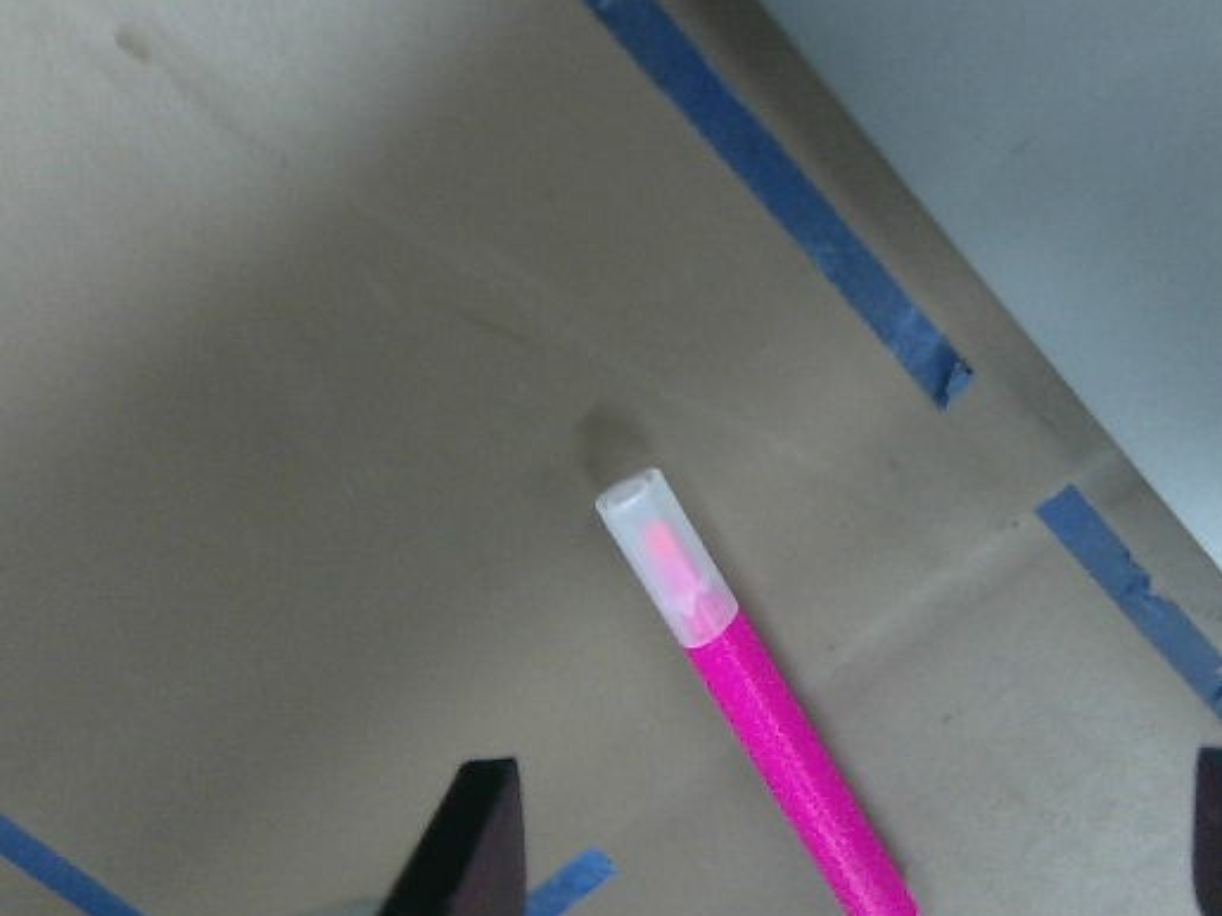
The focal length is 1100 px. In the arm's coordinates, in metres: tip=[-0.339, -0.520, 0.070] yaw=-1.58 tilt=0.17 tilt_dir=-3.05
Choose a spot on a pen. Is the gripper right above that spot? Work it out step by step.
Pen: at (646, 520)
Going straight down, the gripper lands at: (817, 538)
Gap right in the picture: about -0.036 m
Gap up in the picture: about 0.009 m
Picture right, in the arm's axes = (cos(yaw), sin(yaw)) = (cos(-1.58), sin(-1.58)) = (-0.009, -1.000)
Picture up, in the arm's axes = (-sin(yaw), cos(yaw)) = (1.000, -0.009)
Move = gap right * picture right + gap up * picture up = -0.036 * (-0.009, -1.000) + 0.009 * (1.000, -0.009) = (0.009, 0.036) m
Target = tip + move = (-0.339, -0.520) + (0.009, 0.036) = (-0.330, -0.484) m
Length of the move = sqrt(0.009^2 + 0.036^2) = 0.037 m
Lined up (within 0.02 m)? 0.037 >= 0.02, so no
